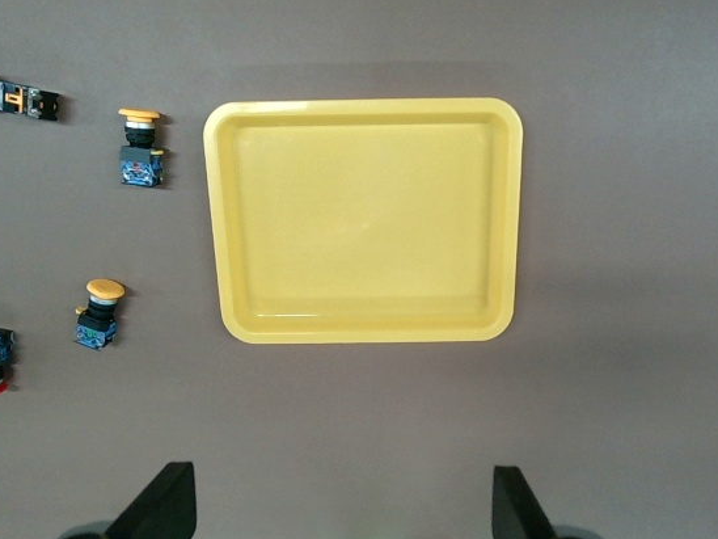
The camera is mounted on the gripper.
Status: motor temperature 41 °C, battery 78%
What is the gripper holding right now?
Nothing
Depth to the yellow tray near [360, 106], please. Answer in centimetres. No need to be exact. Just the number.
53
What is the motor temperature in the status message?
41 °C
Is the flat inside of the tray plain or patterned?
Plain
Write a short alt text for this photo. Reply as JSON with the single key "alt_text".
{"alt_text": "An empty yellow tray on a grey surface, with several small push-button switches to its left and two dark gripper fingers at the bottom edge."}
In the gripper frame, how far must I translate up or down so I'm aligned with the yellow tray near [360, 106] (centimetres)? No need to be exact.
21 up
